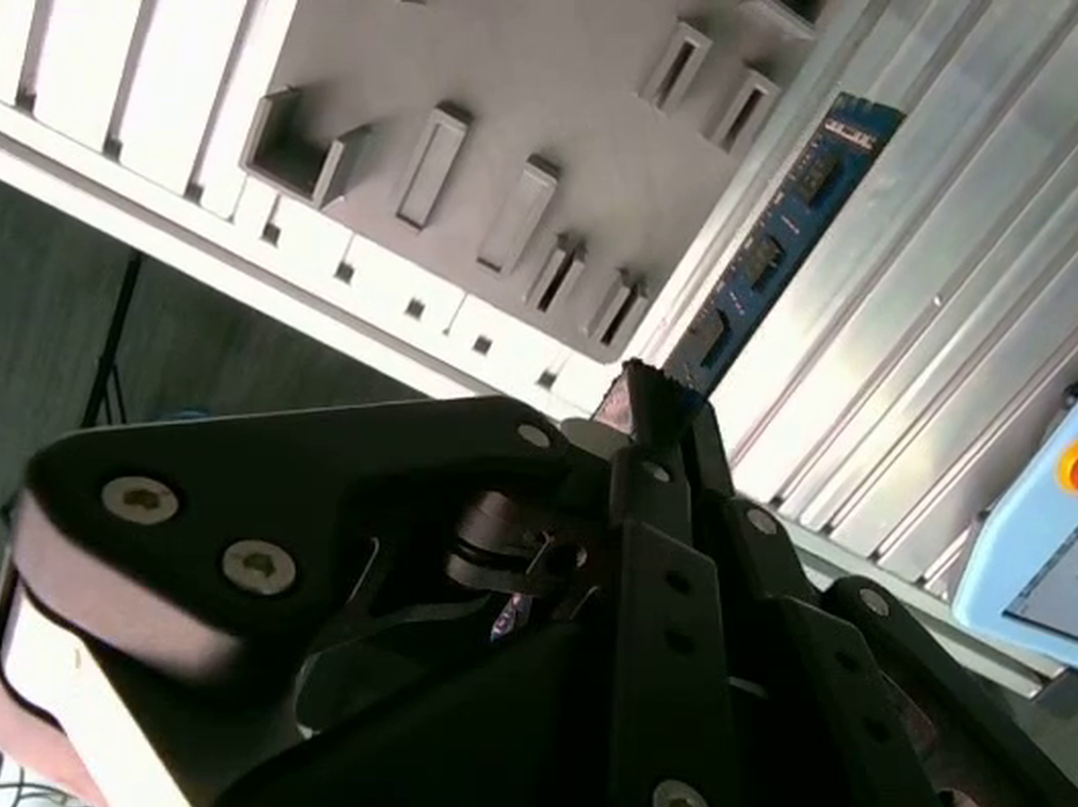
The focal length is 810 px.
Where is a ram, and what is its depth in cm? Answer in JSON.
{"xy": [793, 214], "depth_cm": 15.1}
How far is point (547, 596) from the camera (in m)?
0.114
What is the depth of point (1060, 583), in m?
0.480
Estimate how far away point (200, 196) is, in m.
0.399
